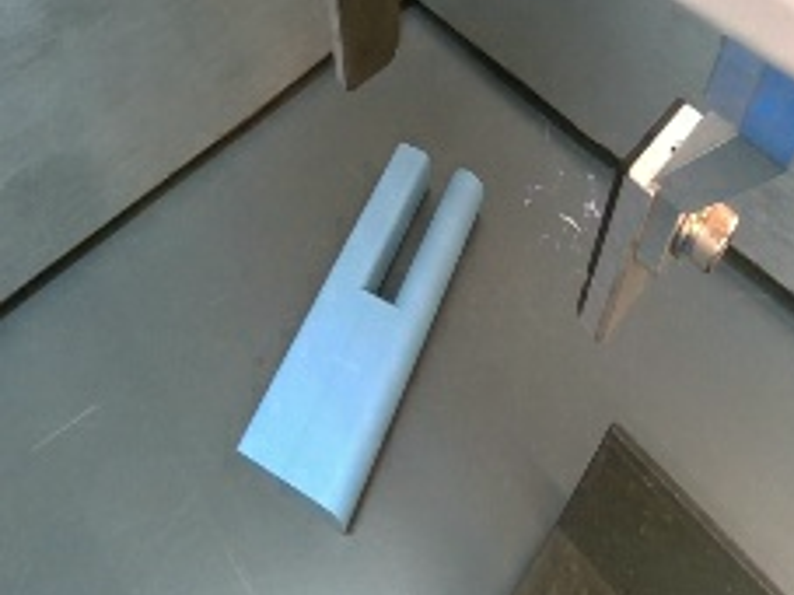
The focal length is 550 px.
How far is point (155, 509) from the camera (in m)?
0.23
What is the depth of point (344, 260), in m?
0.27
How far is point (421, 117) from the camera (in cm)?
34.3
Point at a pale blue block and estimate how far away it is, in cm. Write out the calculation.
Pixel: (323, 425)
Edge pixels: (311, 307), (416, 356)
Apparent size = sqrt((416 - 311)^2 + (356 - 307)^2) = 116 px
True size: about 5.2 cm
Depth = focal length * true size / apparent size = 550 * 5.2 / 116 = 24.7 cm
